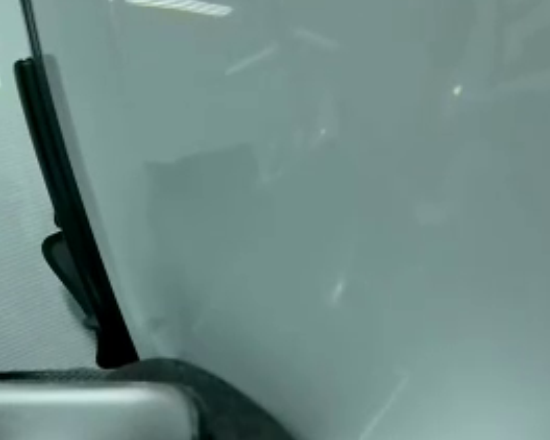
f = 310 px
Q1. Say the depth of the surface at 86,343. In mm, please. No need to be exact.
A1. 992 millimetres

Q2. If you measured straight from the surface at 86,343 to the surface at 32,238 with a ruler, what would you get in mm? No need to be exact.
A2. 437 millimetres

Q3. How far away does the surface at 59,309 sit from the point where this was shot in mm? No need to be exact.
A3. 945 millimetres

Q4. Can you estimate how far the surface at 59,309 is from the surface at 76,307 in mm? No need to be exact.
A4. 62 millimetres

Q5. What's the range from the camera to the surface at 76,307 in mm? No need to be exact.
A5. 986 millimetres

